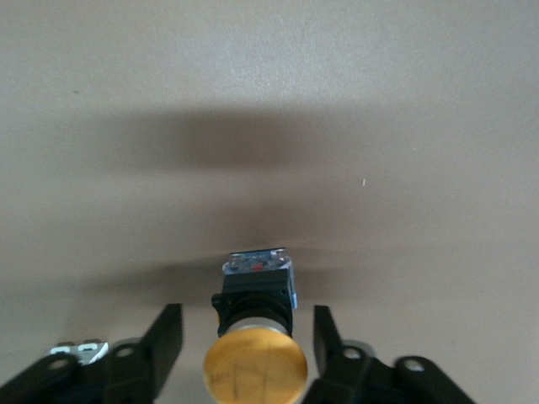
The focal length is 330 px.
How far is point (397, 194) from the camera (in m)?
0.178
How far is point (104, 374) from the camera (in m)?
0.105
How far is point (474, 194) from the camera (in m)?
0.179
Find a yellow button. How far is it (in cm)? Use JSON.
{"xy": [256, 366], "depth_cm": 11.5}
